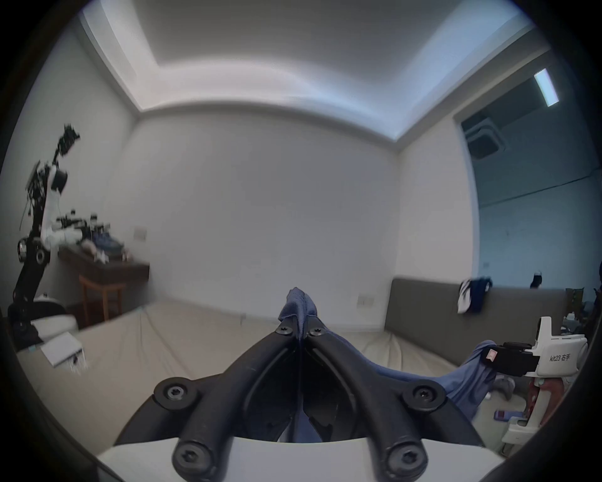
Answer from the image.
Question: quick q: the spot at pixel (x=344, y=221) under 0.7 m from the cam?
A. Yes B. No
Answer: B. No

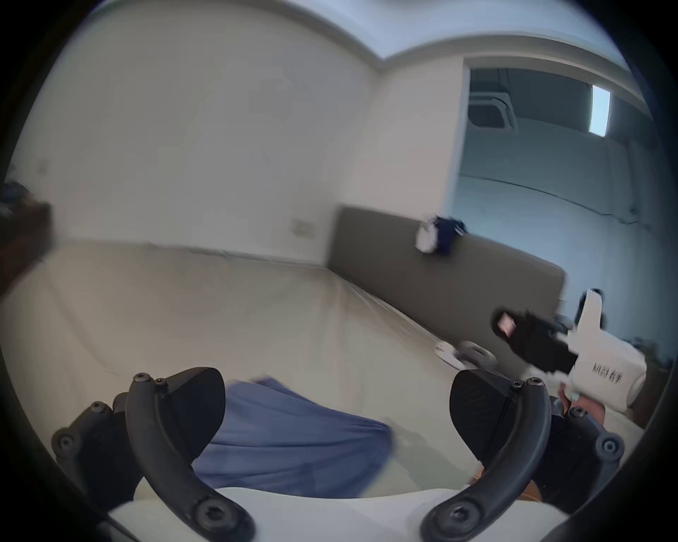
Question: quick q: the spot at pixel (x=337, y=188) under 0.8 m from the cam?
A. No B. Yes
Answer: A. No

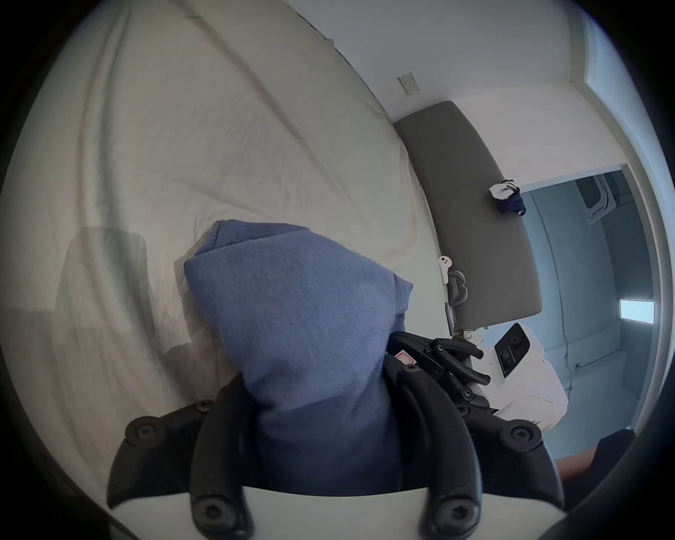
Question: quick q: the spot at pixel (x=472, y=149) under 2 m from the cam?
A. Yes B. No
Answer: A. Yes

